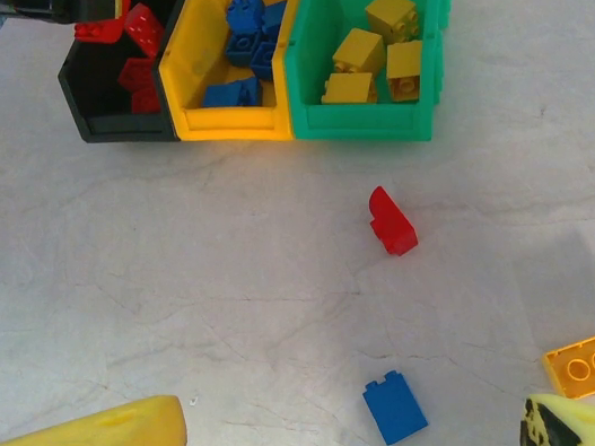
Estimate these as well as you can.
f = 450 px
Operator: Along the approach vector, what's the offset from the TCP to the blue brick seen at [396, 412]? (in m) Number only.
Robot: 0.156
Operator: sideways move needed to align with the yellow lego seen at [391, 12]? (in m) Number only. Use signs: + is right.
Robot: 0.040
Operator: how far sideways is the yellow bin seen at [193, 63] from the tool tip
(in m) Number only. Positive means right.
Robot: -0.149
Operator: What three-part shift, in the hand's frame, reaches the yellow brick seen at [346, 88]? (in m) Number only. Use signs: + is right and down and forward.
Robot: [-0.002, -0.029, 0.344]
Operator: For the blue brick seen at [396, 412], what's the left/right correction for the gripper? (in m) Number only. Positive means right.
Robot: 0.033
Operator: Determine the vertical component, in the gripper camera image, of the yellow lego seen at [391, 12]'s offset from the gripper's pointing line. (in m) Number only. Use signs: + is down.
Robot: -0.090
Operator: in the cam frame, jaws up or down toward the yellow bin
Robot: up
